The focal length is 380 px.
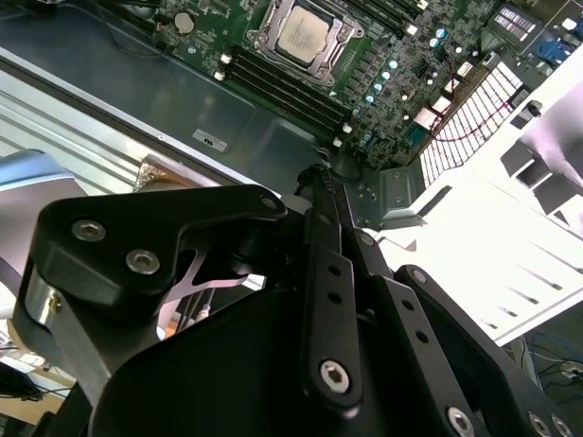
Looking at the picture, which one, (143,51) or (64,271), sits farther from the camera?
(143,51)

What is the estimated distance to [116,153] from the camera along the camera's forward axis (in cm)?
53.9

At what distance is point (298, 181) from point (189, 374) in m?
0.116

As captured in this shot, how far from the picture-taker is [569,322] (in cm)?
167.7

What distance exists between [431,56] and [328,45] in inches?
3.99

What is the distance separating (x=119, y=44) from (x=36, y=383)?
1453 millimetres

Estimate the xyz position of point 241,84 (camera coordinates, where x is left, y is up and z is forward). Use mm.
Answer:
(55, 149, 416)

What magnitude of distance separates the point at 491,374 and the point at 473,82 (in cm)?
33.3

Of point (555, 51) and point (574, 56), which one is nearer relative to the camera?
point (574, 56)

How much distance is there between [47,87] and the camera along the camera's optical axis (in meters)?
0.292

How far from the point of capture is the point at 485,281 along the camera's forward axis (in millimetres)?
551

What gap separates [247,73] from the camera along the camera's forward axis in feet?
1.333

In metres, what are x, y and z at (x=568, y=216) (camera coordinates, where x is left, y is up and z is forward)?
(-0.340, 0.003, 0.453)

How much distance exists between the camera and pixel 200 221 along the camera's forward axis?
94 mm

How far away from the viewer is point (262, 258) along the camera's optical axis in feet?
0.373

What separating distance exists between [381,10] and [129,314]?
1.210ft

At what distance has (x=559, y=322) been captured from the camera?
5.545ft

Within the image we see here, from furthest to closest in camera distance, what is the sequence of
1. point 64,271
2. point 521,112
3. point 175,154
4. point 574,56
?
1. point 175,154
2. point 521,112
3. point 574,56
4. point 64,271

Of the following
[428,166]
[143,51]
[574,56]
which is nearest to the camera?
[574,56]

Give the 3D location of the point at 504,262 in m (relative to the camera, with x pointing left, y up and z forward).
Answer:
(-0.301, -0.062, 0.524)

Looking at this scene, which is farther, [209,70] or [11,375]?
[11,375]

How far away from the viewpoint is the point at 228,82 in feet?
1.369

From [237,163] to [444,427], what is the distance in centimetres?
29.8
